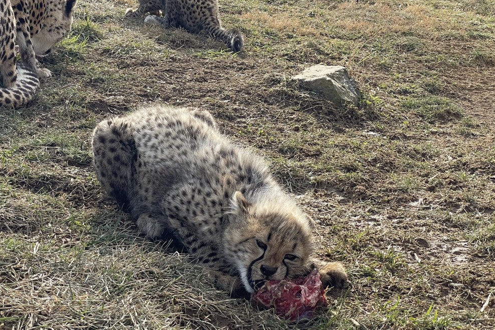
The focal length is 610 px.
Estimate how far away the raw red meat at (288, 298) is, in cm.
284.8
